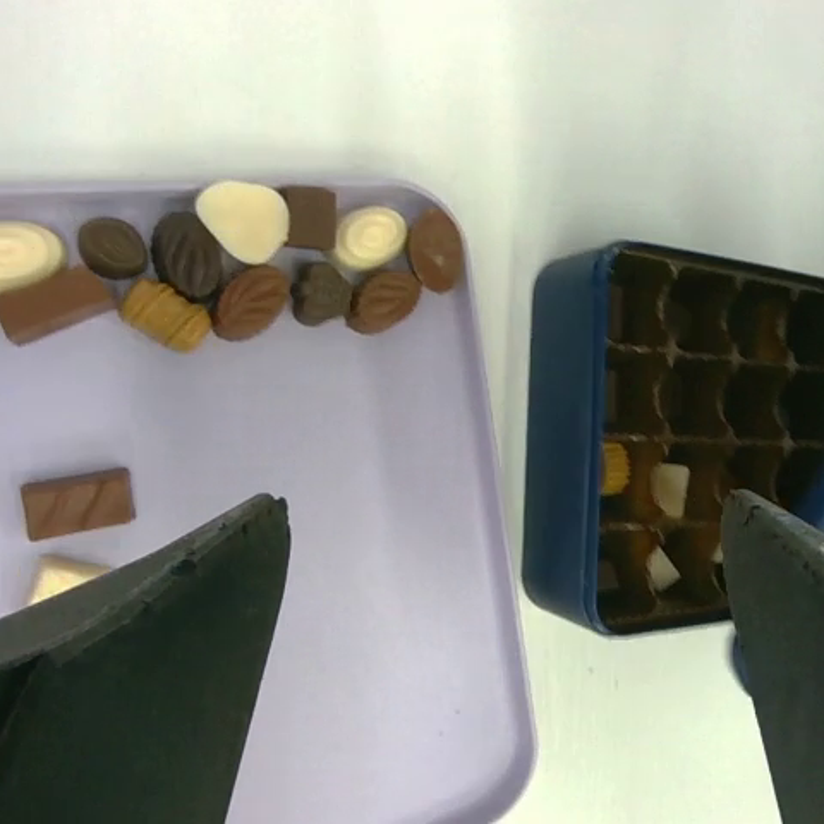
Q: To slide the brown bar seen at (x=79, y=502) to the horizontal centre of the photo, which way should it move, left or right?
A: right
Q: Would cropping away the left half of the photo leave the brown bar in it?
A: no
